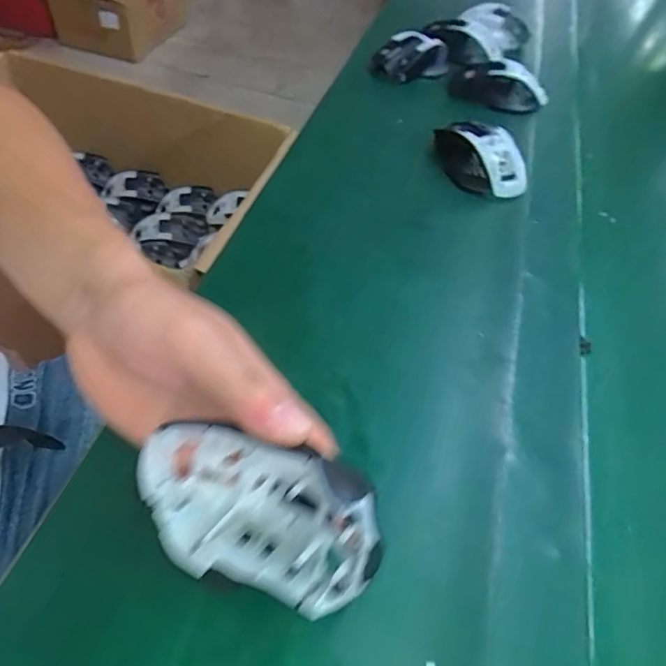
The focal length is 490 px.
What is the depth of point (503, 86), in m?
0.58
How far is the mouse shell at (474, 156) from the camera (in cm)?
49.9
